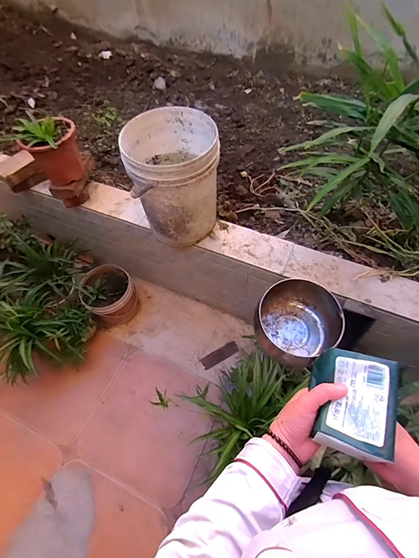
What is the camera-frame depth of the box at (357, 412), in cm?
39.3
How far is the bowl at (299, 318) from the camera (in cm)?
55.3
